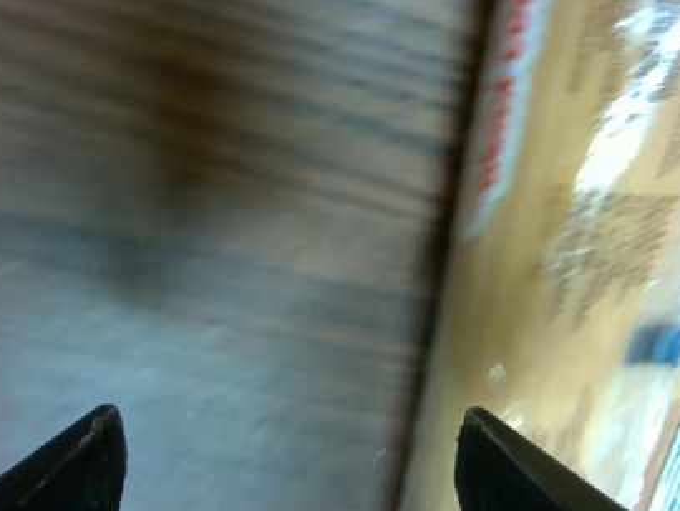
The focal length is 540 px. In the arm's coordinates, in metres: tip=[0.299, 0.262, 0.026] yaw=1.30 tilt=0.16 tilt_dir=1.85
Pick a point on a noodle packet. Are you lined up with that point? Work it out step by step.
Noodle packet: pixel (592, 193)
Where the gripper would land: (269, 336)
Error right in the image: about 0.073 m
Error up in the image: about 0.034 m
Image right, in the arm's axes = (cos(yaw), sin(yaw)) = (cos(1.30), sin(1.30)) = (0.267, 0.964)
Image up, in the arm's axes = (-sin(yaw), cos(yaw)) = (-0.964, 0.267)
Move = error right * image right + error up * image up = 0.073 * (0.267, 0.964) + 0.034 * (-0.964, 0.267) = (-0.013, 0.079) m
Goal = tip + move = (0.299, 0.262) + (-0.013, 0.079) = (0.286, 0.341) m
Length of the move = sqrt((-0.013)^2 + 0.079^2) = 0.080 m
Lined up (within 0.02 m)? 0.080 >= 0.02, so no
